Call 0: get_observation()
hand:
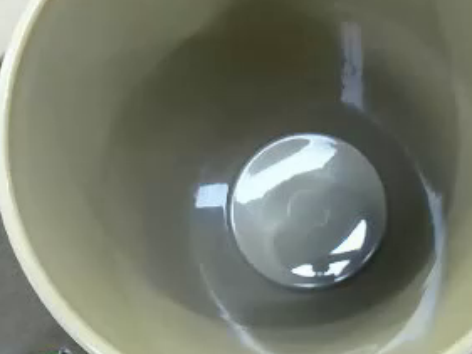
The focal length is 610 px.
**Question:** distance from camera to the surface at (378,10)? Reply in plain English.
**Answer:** The scene depth at the surface at (378,10) is 12.3 centimetres.

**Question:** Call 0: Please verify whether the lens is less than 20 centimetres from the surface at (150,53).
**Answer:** yes

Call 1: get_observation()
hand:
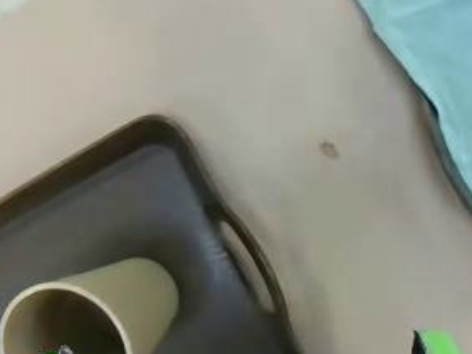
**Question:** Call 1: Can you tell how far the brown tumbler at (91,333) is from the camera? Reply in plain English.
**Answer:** The brown tumbler at (91,333) is at a depth of 44.7 centimetres.

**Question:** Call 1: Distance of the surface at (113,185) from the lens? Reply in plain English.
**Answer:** The z-distance from the camera to the surface at (113,185) is 50.2 centimetres.

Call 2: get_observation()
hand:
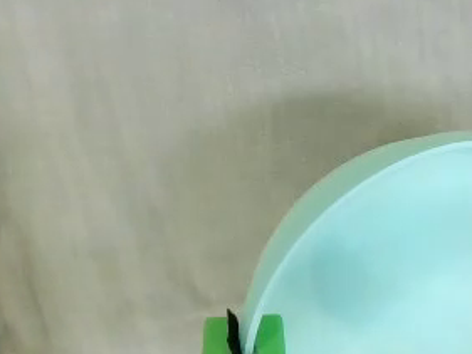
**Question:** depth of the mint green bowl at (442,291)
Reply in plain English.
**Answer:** The range from the camera to the mint green bowl at (442,291) is 17.2 centimetres.

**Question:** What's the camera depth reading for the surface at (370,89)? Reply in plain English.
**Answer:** The surface at (370,89) is at a depth of 19.5 centimetres.

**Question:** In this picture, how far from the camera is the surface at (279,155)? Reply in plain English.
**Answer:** From the viewpoint of this photo, the surface at (279,155) is 19.9 centimetres away.

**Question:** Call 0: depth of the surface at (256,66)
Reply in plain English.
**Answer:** The camera's distance to the surface at (256,66) comes out to 15.5 centimetres.

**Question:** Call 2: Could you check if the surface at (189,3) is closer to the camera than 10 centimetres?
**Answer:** no

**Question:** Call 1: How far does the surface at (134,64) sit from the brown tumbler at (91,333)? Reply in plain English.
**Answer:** The real-world distance between the brown tumbler at (91,333) and the surface at (134,64) is approximately 21.9 centimetres.

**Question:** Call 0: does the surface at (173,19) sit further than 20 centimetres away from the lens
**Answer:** no

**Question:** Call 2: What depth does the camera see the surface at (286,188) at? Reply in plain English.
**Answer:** Looking through the camera, the surface at (286,188) is about 20.3 centimetres away.

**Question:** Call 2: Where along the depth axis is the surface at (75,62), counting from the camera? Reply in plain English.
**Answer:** Relative to the camera, the surface at (75,62) sits at a depth of 18.5 centimetres.

